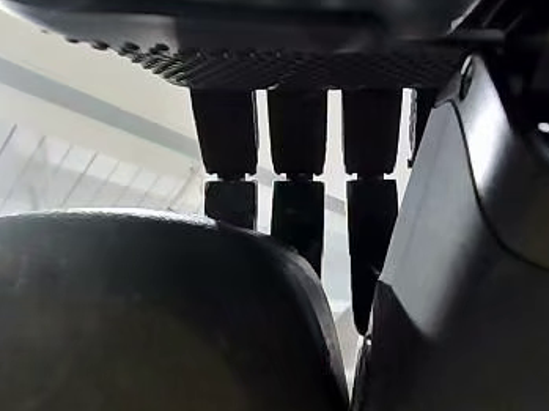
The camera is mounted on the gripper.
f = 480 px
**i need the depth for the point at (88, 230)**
9.0 cm

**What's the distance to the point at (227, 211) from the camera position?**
14.4 cm

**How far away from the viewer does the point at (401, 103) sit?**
11.6 cm

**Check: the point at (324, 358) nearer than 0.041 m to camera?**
No

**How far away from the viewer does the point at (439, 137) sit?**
6.1 cm

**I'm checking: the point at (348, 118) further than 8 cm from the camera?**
Yes

